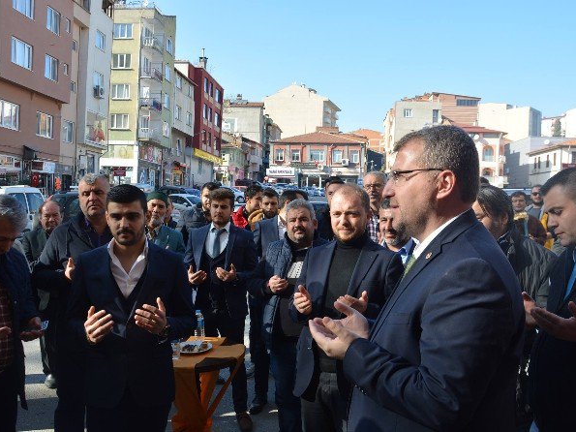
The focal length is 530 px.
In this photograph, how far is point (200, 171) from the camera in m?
63.7

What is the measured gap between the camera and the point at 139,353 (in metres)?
3.29

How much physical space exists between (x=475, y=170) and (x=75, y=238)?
3.55 metres

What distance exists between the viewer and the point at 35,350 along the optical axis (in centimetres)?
708

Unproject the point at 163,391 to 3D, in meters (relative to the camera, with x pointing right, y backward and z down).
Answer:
(-0.77, -3.33, 1.09)

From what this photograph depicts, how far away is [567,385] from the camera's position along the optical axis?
2.68 metres

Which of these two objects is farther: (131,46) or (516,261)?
(131,46)

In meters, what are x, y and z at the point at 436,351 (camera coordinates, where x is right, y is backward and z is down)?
(0.48, -1.73, 0.44)

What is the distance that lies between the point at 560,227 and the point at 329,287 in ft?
5.00

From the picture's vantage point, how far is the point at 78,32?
117ft

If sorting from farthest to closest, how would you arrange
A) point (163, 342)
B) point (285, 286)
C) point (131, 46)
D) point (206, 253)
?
point (131, 46) → point (206, 253) → point (285, 286) → point (163, 342)

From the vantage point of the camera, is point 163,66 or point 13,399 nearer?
point 13,399

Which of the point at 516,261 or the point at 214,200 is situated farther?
the point at 214,200

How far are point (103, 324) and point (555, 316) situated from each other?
2.36 m

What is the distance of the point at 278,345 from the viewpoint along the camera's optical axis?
14.5 feet

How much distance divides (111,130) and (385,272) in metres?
43.9

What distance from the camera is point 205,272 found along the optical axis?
547cm

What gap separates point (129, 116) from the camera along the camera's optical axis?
4420 cm

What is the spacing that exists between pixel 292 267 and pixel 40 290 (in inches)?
88.5

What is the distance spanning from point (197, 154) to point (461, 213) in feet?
192

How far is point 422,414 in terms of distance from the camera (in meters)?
1.74

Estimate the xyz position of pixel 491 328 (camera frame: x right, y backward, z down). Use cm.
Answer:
(65, -169, 36)

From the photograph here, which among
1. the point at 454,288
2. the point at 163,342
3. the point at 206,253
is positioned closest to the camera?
the point at 454,288
